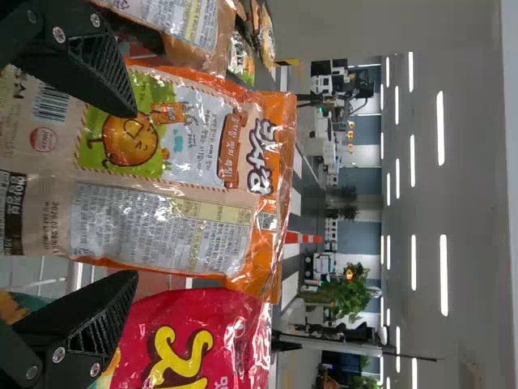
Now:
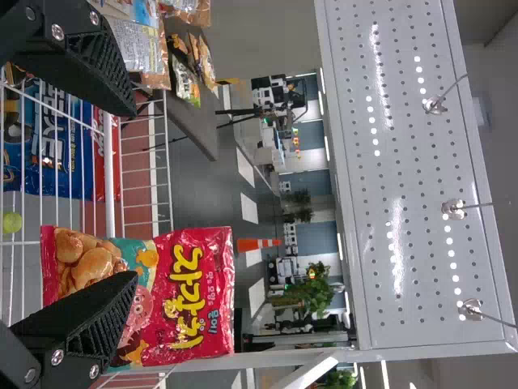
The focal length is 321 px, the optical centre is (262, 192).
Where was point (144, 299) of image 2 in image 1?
out of view
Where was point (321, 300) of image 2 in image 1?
[356, 304]
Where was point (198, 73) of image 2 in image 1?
[256, 47]
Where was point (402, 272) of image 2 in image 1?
out of view
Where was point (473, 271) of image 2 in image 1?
out of view
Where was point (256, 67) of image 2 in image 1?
[321, 47]
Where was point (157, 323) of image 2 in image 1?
out of view
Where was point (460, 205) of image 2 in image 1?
out of view
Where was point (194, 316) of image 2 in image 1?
out of view
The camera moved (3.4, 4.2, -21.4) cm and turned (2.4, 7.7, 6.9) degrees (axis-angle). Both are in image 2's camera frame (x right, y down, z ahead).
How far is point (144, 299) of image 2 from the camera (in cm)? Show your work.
In image 1: out of view, so can't triangulate
Estimated depth ≈ 37.7 cm
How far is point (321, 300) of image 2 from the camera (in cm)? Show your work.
In image 1: (356, 304)
Lens distortion: small
With the camera's turn undone = (356, 304) rotated by (-2.4, -7.7, -6.9) degrees = (325, 306)
Disparity in y = 306 - 300 = 6 px, too small to triangulate
Estimated depth ≈ 624.4 cm
